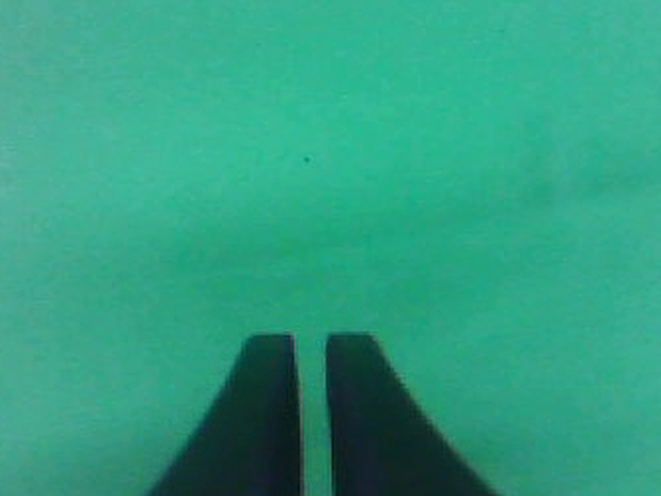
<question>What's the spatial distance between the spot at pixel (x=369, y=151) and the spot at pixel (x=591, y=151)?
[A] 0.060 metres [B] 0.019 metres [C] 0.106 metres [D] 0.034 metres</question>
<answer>A</answer>
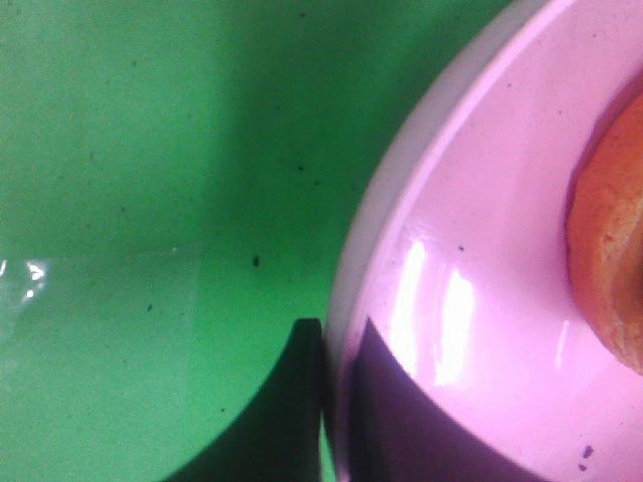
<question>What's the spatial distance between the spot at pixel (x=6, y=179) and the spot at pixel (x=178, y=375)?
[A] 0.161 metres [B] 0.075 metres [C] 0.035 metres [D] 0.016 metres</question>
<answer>B</answer>
